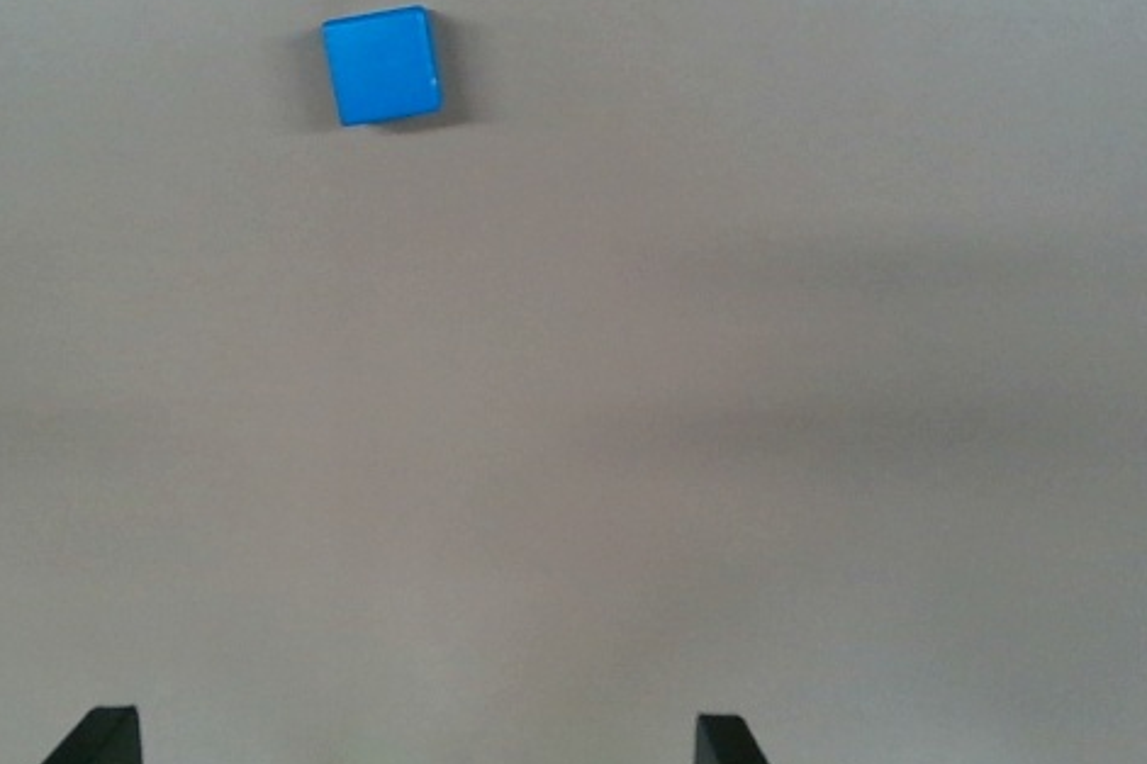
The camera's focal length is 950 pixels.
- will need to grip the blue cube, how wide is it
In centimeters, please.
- 5.3 cm
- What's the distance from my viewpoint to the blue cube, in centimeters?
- 45.4 cm
